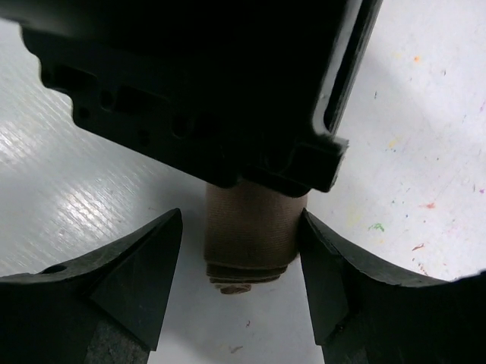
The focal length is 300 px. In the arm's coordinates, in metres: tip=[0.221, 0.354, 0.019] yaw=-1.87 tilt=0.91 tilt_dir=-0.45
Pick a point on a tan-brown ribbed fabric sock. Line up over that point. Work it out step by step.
Tan-brown ribbed fabric sock: at (250, 246)
Going straight down, the gripper lands at: (238, 217)
Error right in the picture ≈ 0.002 m
Error up in the picture ≈ -0.009 m
Picture right, in the arm's axes = (cos(yaw), sin(yaw)) = (cos(-1.87), sin(-1.87)) = (-0.295, -0.956)
Picture up, in the arm's axes = (-sin(yaw), cos(yaw)) = (0.956, -0.295)
Move = error right × picture right + error up × picture up = 0.002 × (-0.295, -0.956) + (-0.009) × (0.956, -0.295) = (-0.009, 0.001) m
Goal = tip + move = (0.221, 0.354) + (-0.009, 0.001) = (0.212, 0.355) m
Length of the move = √((-0.009)² + 0.001²) = 0.009 m
Lined up to begin with (within 0.02 m)? 0.009 < 0.02, so yes
